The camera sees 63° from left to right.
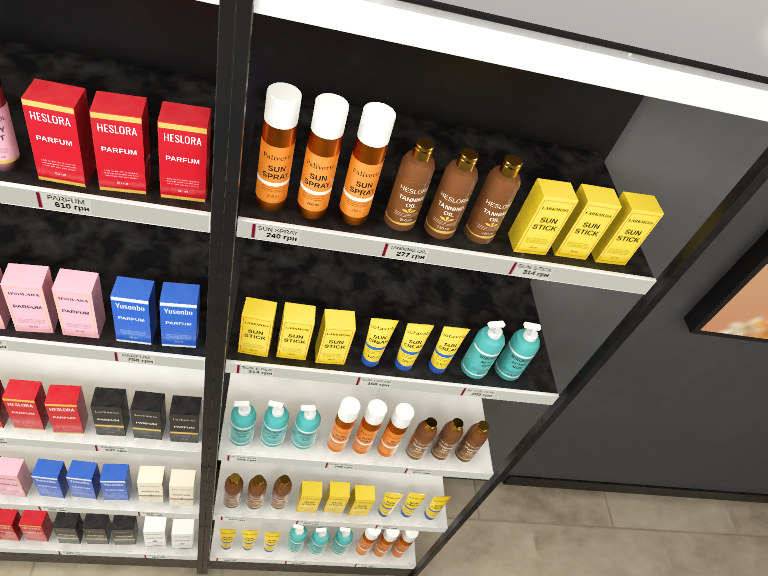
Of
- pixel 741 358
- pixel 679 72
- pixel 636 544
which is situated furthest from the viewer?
pixel 636 544

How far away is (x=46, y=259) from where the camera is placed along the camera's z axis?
1.292 metres

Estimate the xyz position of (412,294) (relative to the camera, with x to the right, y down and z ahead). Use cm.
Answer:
(6.7, 1.5, 147.0)

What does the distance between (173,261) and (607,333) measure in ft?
4.149

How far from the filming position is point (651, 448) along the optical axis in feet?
8.118

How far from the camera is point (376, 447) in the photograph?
1.634 m

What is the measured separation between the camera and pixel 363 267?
1490 millimetres

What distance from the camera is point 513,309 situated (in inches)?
59.71

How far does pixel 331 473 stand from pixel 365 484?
114 mm

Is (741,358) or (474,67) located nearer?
(474,67)

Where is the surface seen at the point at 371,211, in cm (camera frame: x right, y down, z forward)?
(-2.1, -12.7, 103.3)

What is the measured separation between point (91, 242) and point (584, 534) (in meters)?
2.240

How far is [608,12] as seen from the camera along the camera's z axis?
0.735m

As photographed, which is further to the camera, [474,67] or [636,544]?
[636,544]

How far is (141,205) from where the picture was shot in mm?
920

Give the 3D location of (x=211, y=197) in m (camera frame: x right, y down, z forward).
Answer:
(-0.268, -0.141, 0.966)

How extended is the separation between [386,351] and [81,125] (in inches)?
29.07

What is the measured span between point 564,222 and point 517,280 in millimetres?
590

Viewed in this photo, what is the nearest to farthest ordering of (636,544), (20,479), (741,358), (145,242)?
(145,242) < (20,479) < (741,358) < (636,544)

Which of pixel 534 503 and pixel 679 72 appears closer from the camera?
pixel 679 72

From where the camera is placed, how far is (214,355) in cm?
118.2

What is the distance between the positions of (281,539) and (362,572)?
13.17 inches

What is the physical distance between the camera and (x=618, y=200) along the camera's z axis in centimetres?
100.0
